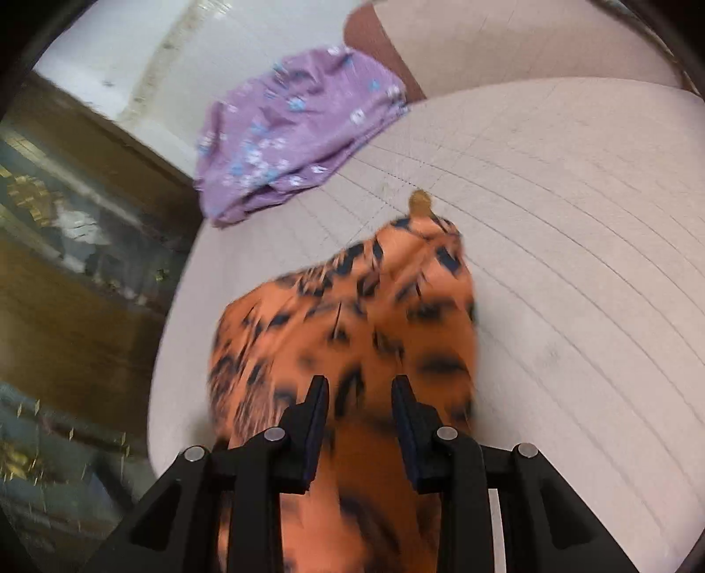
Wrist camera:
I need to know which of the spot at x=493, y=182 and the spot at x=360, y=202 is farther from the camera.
the spot at x=360, y=202
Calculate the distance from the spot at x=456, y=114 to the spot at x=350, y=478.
41.1 cm
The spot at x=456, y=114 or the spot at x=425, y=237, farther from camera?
the spot at x=456, y=114
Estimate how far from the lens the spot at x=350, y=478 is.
11.8 cm
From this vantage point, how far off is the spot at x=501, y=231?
18.7 cm
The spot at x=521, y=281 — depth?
16.4 cm
